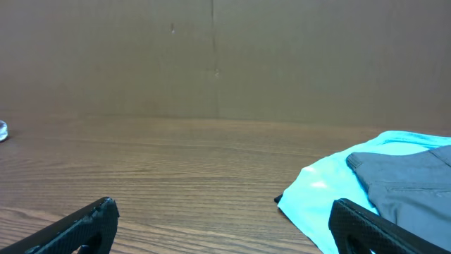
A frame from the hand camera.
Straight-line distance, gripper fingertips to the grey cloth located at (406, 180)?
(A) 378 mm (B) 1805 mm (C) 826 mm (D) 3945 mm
A
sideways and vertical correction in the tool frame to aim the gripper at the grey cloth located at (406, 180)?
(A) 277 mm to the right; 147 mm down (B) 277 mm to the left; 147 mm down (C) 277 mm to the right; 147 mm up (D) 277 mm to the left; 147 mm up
A
